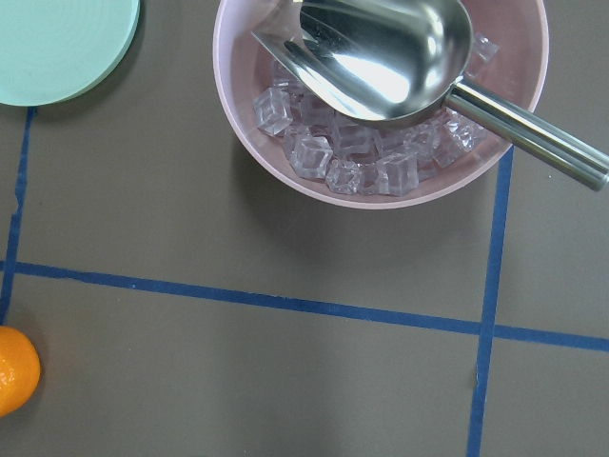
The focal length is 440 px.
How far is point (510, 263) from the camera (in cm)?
34.4
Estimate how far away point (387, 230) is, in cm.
35.3
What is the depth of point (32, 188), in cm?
37.9
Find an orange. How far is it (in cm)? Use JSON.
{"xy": [20, 362], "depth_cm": 34.6}
